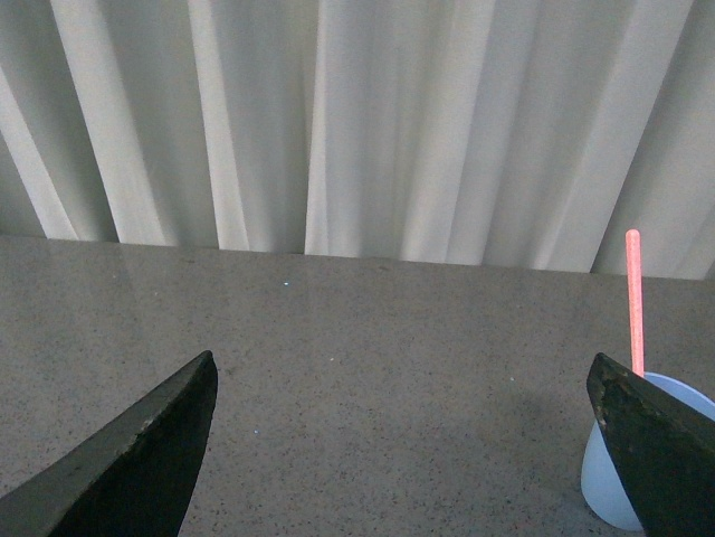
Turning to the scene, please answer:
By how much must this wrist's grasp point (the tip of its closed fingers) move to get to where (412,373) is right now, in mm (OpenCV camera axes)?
(50, 82, 371)

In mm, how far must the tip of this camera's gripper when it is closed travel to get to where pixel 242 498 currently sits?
304

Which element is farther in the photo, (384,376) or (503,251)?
(503,251)

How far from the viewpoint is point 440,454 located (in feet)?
1.27

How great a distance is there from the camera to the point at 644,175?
1.950ft

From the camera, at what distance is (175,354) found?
0.48m

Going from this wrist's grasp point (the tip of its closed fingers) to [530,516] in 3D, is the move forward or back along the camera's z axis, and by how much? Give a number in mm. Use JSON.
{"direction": "forward", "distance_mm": 241}

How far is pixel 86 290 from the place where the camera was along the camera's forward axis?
582 millimetres

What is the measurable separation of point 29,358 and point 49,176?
27.8cm

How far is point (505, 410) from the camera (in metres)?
0.43

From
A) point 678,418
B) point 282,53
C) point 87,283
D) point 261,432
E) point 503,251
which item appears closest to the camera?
point 678,418

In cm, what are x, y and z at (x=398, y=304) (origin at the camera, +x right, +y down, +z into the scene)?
(5.3, 3.8, 57.6)

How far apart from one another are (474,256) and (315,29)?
1.221ft

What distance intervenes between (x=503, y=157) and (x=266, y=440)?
441 mm

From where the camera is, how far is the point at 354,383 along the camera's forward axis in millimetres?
456

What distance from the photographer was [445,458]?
0.38 m

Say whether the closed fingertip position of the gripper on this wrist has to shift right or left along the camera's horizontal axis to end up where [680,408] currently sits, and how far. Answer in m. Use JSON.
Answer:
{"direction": "right", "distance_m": 0.049}

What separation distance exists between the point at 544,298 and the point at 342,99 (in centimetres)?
37.1

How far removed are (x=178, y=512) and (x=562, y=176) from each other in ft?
2.04

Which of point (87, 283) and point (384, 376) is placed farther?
point (87, 283)

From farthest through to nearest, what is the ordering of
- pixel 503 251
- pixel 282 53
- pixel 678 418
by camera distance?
pixel 503 251 > pixel 282 53 > pixel 678 418

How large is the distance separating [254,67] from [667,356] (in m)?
0.59

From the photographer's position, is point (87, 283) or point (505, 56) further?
point (87, 283)

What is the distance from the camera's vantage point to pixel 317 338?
515 millimetres

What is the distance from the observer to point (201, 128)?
1.949ft

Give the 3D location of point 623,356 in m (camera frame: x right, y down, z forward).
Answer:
(0.306, 0.093, 0.507)

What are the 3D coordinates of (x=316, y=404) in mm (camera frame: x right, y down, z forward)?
(-39, 125, 430)
